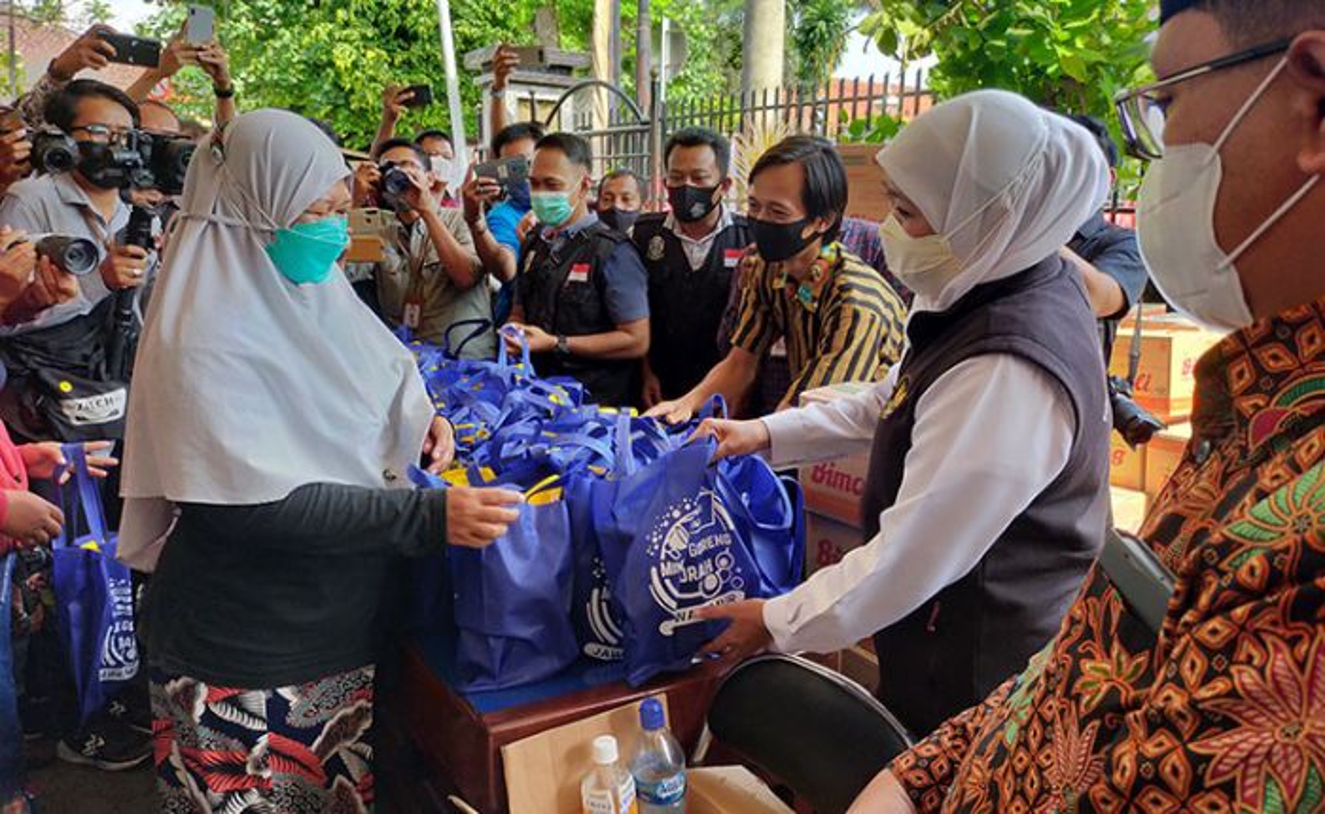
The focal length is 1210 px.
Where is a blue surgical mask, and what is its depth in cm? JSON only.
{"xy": [309, 248], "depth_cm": 153.9}
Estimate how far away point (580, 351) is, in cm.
254.3
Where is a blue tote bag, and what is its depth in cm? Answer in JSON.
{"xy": [93, 599], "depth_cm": 211.5}
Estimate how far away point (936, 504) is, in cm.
122.6
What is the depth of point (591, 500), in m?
1.508
